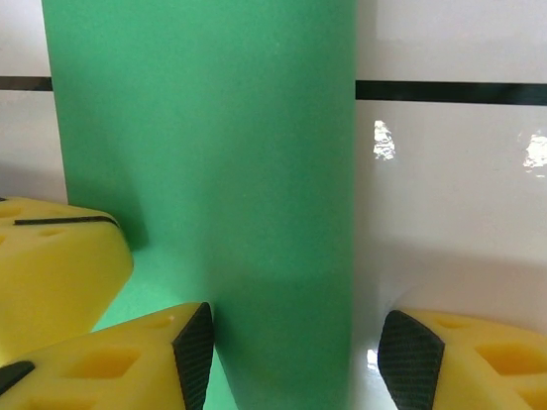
To line the gripper up with the green paper at <202, 48>, it needs to move 21 mm to the left.
For the fingers to point right at the green paper at <202, 48>, the wrist-cam view says move up.
The approach-axis offset between the TCP and the green paper at <202, 48> is 14 mm.
